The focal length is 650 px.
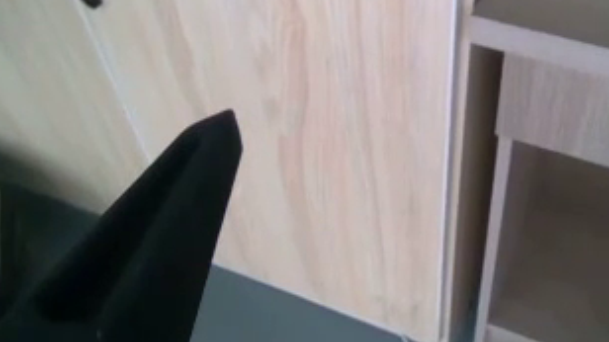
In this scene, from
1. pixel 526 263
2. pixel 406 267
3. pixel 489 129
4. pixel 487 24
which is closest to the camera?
pixel 487 24

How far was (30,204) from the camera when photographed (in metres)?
1.320

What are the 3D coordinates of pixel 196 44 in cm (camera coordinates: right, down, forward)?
(-10.7, -13.0, 70.2)

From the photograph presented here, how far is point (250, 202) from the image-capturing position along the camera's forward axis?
892 mm

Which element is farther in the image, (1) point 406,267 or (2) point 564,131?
(1) point 406,267

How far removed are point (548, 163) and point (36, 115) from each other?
79.6 cm

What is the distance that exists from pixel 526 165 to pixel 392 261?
215 millimetres

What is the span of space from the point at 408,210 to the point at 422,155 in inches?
4.01

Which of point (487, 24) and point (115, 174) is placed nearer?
point (487, 24)

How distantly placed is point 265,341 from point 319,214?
34.5 centimetres

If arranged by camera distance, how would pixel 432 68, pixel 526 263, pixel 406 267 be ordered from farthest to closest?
pixel 526 263 → pixel 406 267 → pixel 432 68

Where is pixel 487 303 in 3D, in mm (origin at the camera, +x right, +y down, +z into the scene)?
(249, 182, 859)

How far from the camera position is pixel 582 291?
3.048 ft

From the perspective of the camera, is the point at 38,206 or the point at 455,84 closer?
the point at 455,84

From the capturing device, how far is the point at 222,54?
0.692 metres

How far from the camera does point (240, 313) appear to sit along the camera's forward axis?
112.5 centimetres

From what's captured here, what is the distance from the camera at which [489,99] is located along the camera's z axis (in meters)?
0.641

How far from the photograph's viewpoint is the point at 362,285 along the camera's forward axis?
0.920 meters

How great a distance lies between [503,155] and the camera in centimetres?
63.7

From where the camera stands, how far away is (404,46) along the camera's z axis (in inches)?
22.22

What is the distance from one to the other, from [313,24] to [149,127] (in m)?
0.345

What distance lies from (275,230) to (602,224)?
1.705ft

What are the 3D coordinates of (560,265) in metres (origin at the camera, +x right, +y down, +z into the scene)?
(0.397, 0.150, 0.959)
